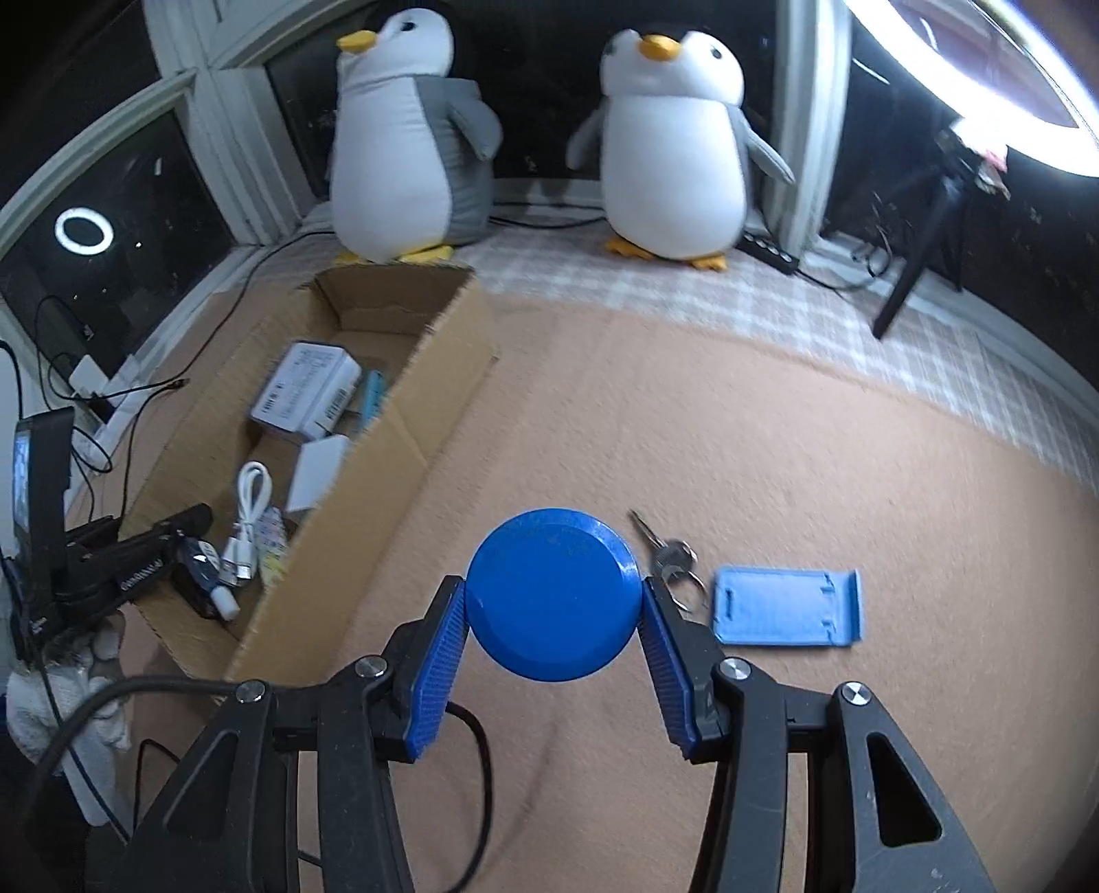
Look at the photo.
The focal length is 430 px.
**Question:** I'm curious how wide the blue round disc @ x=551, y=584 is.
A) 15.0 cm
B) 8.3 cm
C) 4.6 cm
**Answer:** C) 4.6 cm

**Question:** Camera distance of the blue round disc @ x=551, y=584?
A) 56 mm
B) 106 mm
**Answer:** B) 106 mm

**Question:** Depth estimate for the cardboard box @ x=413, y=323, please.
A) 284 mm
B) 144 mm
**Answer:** A) 284 mm

